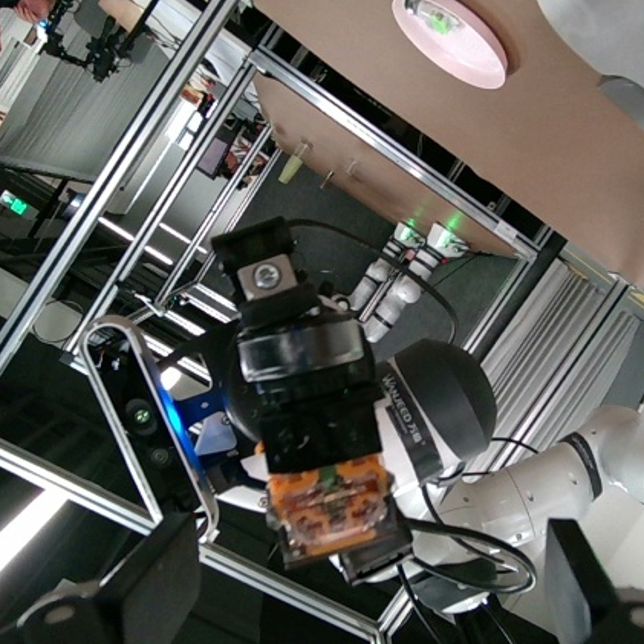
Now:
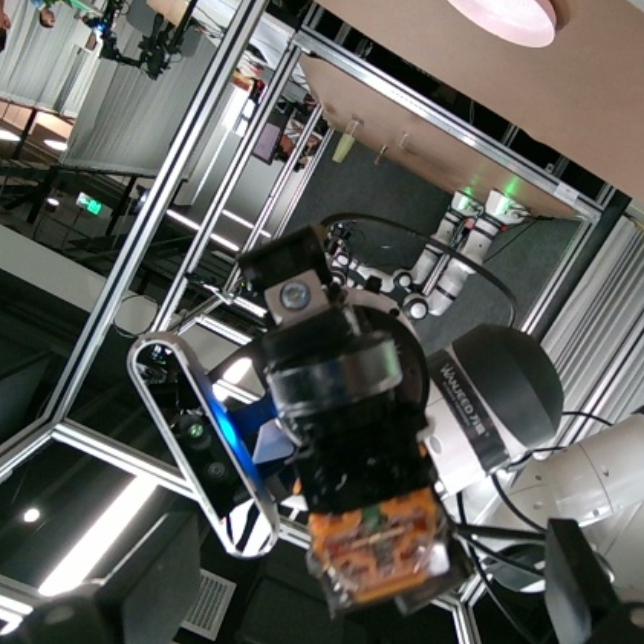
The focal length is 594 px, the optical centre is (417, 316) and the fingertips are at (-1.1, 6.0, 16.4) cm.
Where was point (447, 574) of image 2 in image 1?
[396, 534]
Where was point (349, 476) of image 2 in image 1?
[311, 437]
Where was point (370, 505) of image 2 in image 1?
[328, 466]
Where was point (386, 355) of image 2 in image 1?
[350, 331]
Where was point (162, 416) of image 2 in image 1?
[109, 399]
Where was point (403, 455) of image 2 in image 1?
[361, 421]
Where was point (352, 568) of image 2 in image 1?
[307, 524]
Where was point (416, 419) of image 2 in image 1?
[374, 390]
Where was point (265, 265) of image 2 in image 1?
[238, 248]
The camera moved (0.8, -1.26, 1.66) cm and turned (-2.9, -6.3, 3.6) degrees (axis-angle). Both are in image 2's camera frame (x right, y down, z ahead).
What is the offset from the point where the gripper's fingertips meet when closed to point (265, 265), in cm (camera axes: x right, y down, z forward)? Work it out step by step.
In image 1: (238, 248)
Lens distortion: small
Corrected for the turn = (238, 248) rotated by (2.9, 6.3, -3.6) degrees = (302, 229)
Disparity in x = 302 - 265 = 37 px
Pixels from centre = 302 - 417 = -115 px
Depth = (focal length * move right - pixels from centre * move ahead) / disparity = (594 * 0.8 - (-115) * 1.66) / 37 = (475.2 - (-190.9)) / 37 = 666.1 / 37 = 18.0 cm
Right of the camera = (x - centre x) * depth / focal length = (265 - 417) * 18.0 / 594 = -4.6 cm
Down from the camera = (y - centre y) * depth / focal length = (265 - 316) * 18.0 / 594 = -1.5 cm
Offset = (right, down, depth) - fingertips = (-4.6, -1.5, 18.0) - (-1.1, 6.0, 16.4) = (-3.5, -7.5, 1.6) cm
Between the fingers? no
